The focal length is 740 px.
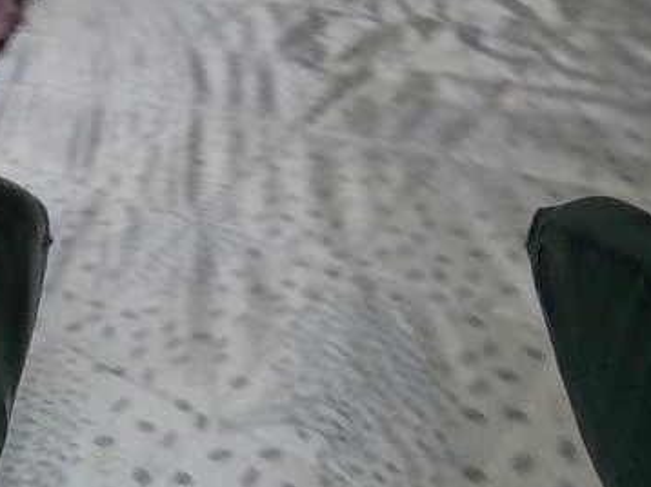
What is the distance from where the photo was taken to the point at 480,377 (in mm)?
299

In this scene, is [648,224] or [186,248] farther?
[186,248]

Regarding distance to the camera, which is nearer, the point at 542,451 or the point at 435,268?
the point at 542,451

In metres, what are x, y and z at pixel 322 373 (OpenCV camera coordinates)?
(-0.002, 0.053, 0.309)

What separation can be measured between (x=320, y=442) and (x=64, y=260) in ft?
0.619

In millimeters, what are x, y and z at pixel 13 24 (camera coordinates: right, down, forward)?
(-322, -226, 719)

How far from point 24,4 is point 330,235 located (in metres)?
0.587

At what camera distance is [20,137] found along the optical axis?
0.520m

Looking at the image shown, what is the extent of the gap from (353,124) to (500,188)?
0.114 meters

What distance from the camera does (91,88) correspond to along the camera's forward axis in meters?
0.571

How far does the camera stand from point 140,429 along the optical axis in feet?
0.968

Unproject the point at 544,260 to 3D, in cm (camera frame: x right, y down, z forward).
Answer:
(2.9, 0.2, 10.5)

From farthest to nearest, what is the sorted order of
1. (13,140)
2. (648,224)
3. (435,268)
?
(13,140), (435,268), (648,224)

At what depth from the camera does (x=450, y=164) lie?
41.9 centimetres

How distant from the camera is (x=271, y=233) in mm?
389

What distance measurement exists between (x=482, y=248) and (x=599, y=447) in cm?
27.0

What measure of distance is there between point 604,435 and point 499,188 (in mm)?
314

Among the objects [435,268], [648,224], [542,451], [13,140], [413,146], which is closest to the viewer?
[648,224]

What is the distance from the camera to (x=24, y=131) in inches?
20.77

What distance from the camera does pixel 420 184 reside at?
406 mm

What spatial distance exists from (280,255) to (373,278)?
0.051 meters

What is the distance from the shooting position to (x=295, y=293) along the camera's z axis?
350mm

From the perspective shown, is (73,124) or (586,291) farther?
(73,124)
